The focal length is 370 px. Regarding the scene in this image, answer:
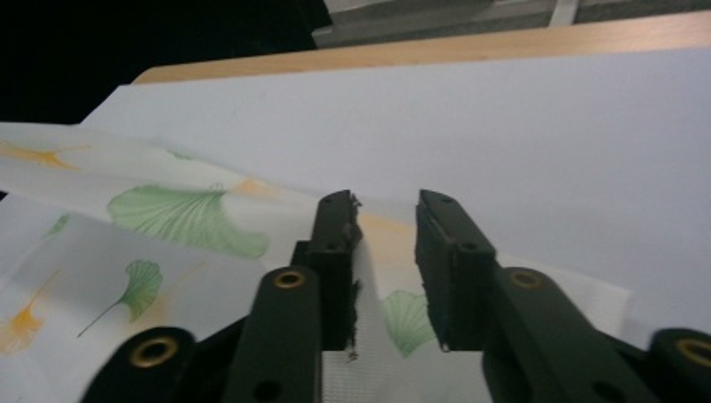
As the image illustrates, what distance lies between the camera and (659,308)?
0.13 metres

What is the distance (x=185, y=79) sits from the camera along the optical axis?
1.347 feet

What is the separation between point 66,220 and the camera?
31.8cm

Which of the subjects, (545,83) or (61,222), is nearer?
(545,83)

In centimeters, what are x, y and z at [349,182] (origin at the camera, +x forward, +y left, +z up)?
(22.0, 0.3, 1.2)

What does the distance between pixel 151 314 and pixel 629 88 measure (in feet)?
0.97

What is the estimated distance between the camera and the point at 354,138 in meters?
0.24

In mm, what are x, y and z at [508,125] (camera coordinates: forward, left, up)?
(202, -86, 43)

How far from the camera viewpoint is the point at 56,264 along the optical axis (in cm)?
28.4

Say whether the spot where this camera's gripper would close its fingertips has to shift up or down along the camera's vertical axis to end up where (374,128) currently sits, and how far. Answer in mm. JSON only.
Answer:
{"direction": "up", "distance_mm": 57}

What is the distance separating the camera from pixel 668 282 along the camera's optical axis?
0.437 feet

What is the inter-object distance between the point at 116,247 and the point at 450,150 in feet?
0.81

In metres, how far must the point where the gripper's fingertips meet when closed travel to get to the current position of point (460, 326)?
0.04

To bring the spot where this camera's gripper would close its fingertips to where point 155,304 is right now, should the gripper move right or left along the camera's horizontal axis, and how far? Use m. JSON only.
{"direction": "left", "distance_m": 0.131}

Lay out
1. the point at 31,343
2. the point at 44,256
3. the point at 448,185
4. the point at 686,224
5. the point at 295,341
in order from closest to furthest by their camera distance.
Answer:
the point at 295,341 → the point at 686,224 → the point at 448,185 → the point at 31,343 → the point at 44,256

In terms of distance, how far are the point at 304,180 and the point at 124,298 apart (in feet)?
0.46

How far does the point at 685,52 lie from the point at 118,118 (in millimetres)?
485

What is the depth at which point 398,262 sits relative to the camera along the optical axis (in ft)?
0.58

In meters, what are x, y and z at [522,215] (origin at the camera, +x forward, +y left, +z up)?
(0.168, -0.078, -0.006)

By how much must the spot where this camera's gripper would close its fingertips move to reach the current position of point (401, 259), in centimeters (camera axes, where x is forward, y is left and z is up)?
(6.6, -1.4, -2.0)

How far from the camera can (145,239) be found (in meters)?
0.26

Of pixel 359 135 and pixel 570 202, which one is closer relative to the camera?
pixel 570 202

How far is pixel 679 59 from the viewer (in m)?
0.19

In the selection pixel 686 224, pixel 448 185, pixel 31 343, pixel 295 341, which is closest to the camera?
pixel 295 341

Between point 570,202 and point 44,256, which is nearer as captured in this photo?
point 570,202

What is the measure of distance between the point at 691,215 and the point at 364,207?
142 mm

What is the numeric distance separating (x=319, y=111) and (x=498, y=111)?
128 mm
